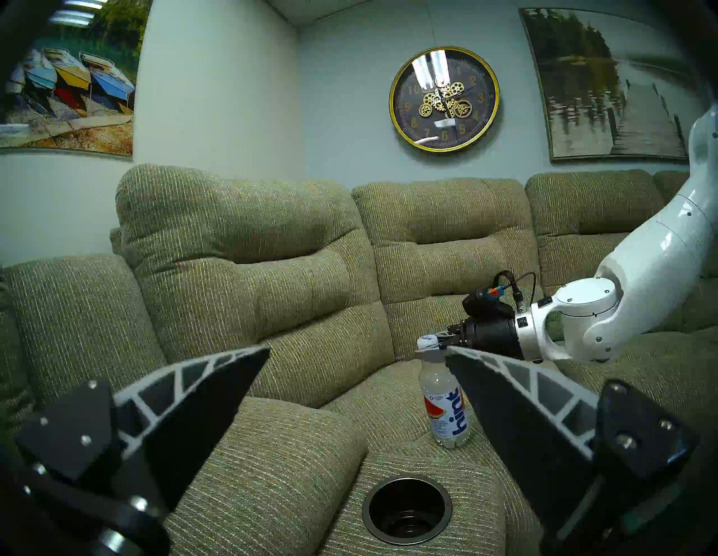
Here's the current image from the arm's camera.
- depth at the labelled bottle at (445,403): 421 mm.
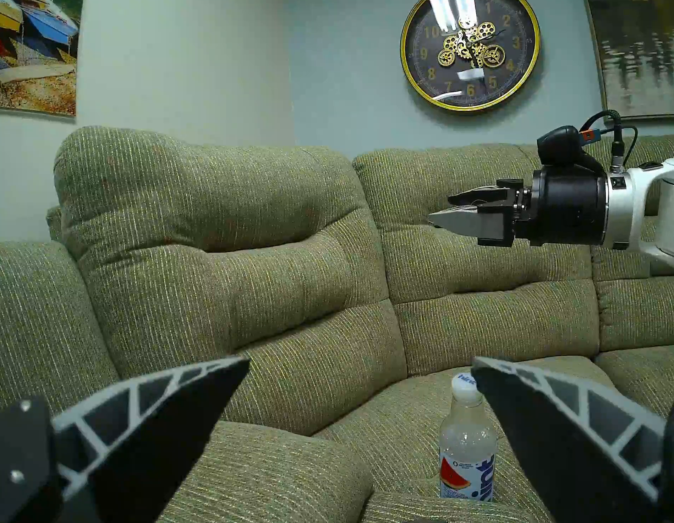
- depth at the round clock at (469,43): 1354 mm.
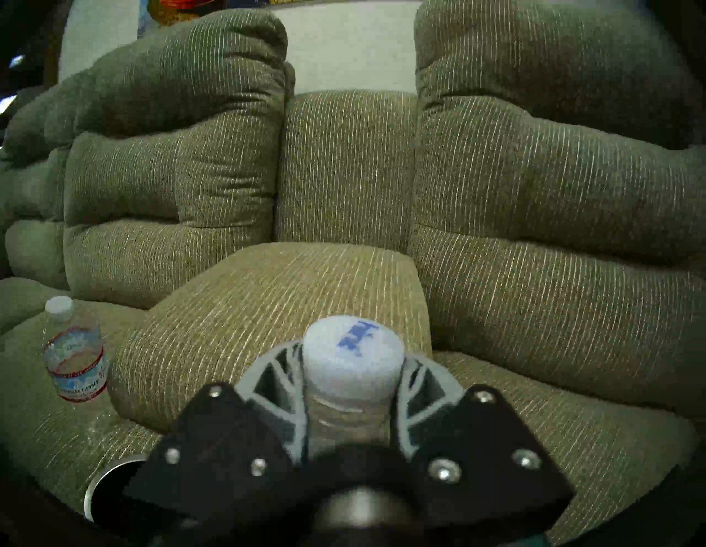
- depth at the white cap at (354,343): 88 mm.
